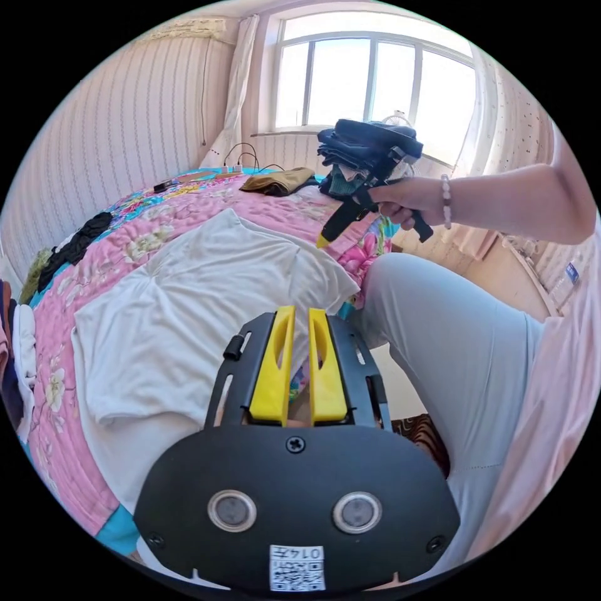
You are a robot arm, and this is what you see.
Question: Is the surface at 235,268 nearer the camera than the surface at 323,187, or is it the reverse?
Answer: the surface at 235,268

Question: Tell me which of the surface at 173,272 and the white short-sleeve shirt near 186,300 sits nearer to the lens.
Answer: the white short-sleeve shirt near 186,300

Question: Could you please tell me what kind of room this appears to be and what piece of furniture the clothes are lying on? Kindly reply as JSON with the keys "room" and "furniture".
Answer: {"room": "bedroom", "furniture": "bed"}

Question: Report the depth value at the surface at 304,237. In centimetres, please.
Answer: 39.5 cm

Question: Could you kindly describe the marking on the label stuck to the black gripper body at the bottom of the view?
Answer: The white label has a black QR-style code with some printed characters above it.

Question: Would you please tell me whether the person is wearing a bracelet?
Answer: Yes, on the wrist.

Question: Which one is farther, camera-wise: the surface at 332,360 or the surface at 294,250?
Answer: the surface at 294,250

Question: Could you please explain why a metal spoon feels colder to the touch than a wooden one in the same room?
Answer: Metal conducts heat away from your hand faster than wood does, so it feels colder even at the same temperature.

